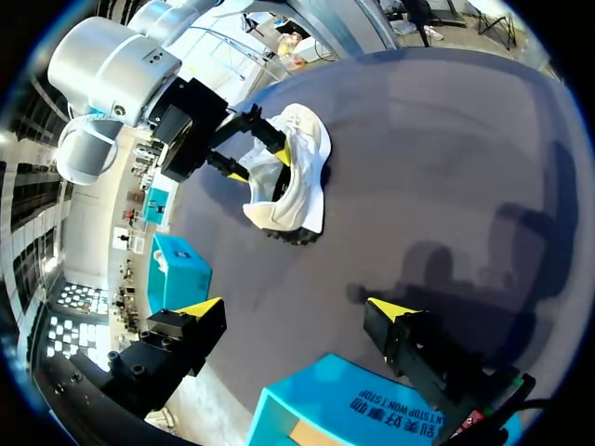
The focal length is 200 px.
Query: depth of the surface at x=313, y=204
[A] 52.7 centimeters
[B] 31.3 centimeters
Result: [B]
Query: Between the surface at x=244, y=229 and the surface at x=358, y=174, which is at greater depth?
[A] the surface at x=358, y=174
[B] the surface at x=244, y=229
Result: [B]
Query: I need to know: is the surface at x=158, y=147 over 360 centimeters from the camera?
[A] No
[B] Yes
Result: [B]
